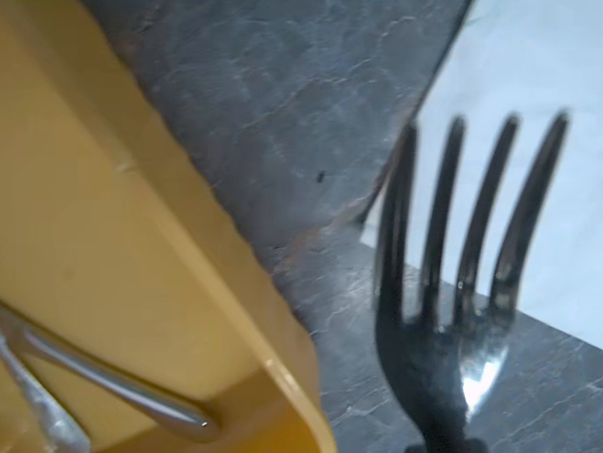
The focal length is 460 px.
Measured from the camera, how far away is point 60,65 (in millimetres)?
139

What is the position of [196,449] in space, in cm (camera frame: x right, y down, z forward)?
(-4.9, 10.7, 26.6)

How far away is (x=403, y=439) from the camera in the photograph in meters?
0.272

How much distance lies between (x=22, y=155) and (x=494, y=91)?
193mm

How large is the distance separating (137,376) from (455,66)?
8.04 inches

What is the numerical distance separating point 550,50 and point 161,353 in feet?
0.739

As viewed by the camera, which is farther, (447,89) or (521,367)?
(521,367)

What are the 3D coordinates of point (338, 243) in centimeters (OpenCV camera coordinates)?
(2.0, 0.8, 22.5)

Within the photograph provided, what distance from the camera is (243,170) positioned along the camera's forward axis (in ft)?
0.706

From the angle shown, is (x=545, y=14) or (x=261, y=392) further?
(x=261, y=392)

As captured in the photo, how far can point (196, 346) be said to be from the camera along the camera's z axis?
0.248 metres

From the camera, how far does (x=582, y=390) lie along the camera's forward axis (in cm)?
25.1

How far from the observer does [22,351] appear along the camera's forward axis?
251mm

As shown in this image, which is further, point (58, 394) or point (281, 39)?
point (58, 394)

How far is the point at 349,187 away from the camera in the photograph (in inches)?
8.42

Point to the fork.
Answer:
(439, 355)

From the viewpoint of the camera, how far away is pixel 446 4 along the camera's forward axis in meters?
0.180

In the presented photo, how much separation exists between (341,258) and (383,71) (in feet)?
0.278
